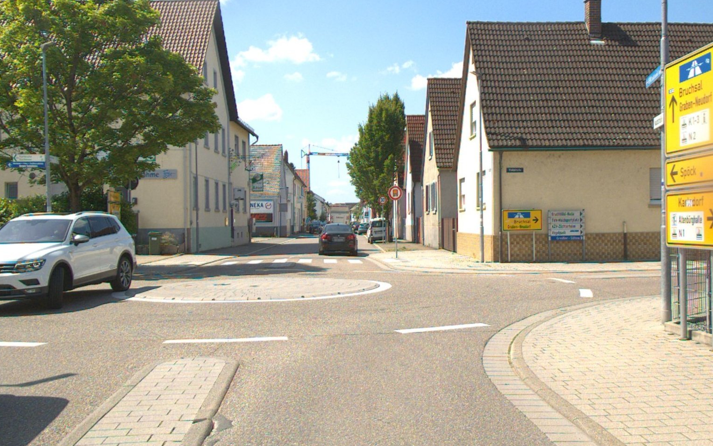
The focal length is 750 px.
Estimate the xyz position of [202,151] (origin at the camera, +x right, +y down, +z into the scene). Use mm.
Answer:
(-8425, -3741, 41923)

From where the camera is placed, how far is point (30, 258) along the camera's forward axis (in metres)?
13.4

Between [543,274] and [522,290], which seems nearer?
[522,290]

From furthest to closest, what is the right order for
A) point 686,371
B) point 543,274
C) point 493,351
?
point 543,274 > point 493,351 > point 686,371

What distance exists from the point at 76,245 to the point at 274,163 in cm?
6561

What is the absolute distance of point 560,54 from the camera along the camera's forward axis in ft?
94.3

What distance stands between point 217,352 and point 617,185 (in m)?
20.5

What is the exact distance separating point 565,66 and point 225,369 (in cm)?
2370

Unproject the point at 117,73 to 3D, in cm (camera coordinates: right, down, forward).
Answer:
(-726, -431, 2331)

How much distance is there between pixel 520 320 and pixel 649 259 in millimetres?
16175

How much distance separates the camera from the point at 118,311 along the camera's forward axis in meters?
13.3

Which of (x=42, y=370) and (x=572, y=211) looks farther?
(x=572, y=211)

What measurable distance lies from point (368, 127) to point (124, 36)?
3079 cm

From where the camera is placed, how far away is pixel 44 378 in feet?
25.4

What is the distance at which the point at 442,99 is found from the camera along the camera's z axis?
42565mm

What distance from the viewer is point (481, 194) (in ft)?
93.2

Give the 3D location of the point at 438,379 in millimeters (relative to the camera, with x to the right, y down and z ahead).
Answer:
(800, 1447, 7306)

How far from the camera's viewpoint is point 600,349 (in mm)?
8523

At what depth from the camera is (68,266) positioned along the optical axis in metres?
14.4

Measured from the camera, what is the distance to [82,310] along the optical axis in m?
13.5

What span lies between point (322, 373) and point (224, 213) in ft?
134

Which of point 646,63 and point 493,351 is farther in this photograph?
point 646,63

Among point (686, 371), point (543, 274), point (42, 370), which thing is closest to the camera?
point (686, 371)
